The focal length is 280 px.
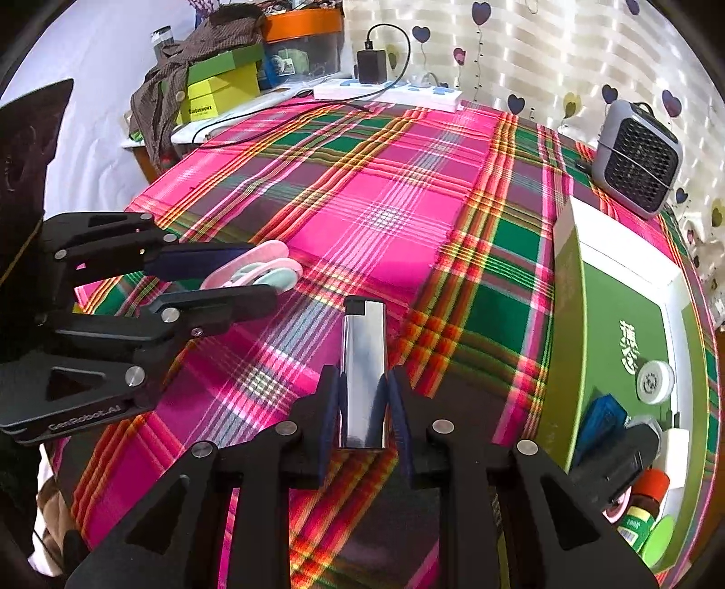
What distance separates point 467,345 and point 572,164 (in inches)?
13.24

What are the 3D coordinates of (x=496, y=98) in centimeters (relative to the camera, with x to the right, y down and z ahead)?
(29.0, -43.9, 41.9)

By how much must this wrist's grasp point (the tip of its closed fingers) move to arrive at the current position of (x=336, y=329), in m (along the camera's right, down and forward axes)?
(-0.014, -0.023, 0.021)

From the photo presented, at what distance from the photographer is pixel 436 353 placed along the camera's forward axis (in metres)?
0.139

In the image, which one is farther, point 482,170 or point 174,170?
point 174,170

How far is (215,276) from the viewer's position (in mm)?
121

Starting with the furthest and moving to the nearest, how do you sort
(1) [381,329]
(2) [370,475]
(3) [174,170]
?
(3) [174,170] > (1) [381,329] > (2) [370,475]

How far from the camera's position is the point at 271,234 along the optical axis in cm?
19.4

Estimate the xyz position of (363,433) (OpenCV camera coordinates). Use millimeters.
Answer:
(1, 53, 107)

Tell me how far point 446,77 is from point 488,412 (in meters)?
0.725

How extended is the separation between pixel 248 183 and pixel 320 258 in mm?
136

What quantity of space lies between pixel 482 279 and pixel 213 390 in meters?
0.172

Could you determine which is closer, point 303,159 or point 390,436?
point 390,436

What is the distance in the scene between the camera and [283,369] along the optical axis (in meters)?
0.139

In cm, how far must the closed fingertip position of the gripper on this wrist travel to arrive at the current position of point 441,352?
4.3

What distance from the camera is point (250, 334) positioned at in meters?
0.151

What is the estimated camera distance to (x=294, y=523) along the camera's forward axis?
95 mm

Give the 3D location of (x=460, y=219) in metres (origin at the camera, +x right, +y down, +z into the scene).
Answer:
(0.075, -0.063, 0.193)

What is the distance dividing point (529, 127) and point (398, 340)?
434 millimetres

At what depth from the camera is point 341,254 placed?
0.179m

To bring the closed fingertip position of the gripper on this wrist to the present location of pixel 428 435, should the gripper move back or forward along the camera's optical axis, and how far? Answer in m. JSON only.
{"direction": "back", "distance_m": 0.055}

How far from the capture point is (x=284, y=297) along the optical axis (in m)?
0.163

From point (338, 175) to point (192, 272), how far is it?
166 millimetres

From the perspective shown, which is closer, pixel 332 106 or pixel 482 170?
pixel 482 170

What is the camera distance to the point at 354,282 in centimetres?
16.6

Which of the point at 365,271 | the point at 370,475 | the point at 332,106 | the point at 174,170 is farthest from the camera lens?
the point at 332,106

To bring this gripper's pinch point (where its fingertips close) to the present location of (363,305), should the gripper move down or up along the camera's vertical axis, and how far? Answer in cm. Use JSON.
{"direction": "up", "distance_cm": 3.6}
